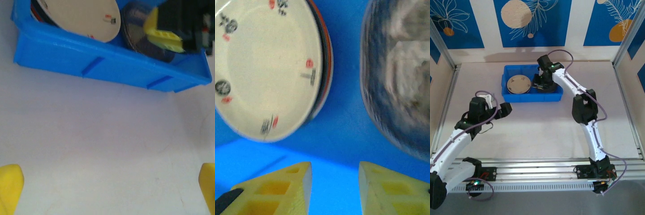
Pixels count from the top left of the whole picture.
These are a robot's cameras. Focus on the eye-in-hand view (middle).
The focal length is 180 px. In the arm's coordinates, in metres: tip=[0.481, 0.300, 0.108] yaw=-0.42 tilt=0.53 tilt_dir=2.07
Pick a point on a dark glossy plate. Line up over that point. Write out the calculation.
Dark glossy plate: pixel (424, 81)
Going straight down, the gripper lands at: (372, 130)
Error right in the picture: about 0.040 m
Error up in the picture: about 0.047 m
Picture right, in the arm's axes = (cos(yaw), sin(yaw)) = (cos(-0.42), sin(-0.42)) = (0.913, -0.408)
Picture up, in the arm's axes = (-sin(yaw), cos(yaw)) = (0.408, 0.913)
Move = error right * picture right + error up * picture up = 0.040 * (0.913, -0.408) + 0.047 * (0.408, 0.913) = (0.056, 0.027) m
Target = tip + move = (0.481, 0.300) + (0.056, 0.027) = (0.537, 0.327) m
Length of the move = sqrt(0.056^2 + 0.027^2) = 0.062 m
Lined up already (within 0.02 m)? 0.062 >= 0.02, so no
